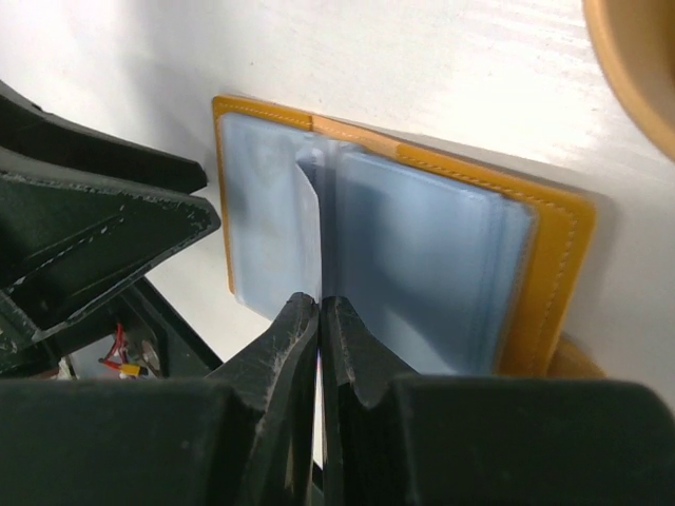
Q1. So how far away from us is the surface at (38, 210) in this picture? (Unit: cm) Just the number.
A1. 16.2

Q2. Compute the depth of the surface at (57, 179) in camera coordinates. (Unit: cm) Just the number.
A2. 16.0

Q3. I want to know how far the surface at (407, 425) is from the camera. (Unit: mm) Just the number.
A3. 36

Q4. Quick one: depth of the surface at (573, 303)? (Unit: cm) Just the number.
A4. 12.0

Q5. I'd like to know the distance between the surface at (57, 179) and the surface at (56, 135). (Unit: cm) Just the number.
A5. 6.2

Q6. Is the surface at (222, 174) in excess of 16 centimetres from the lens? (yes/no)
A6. yes

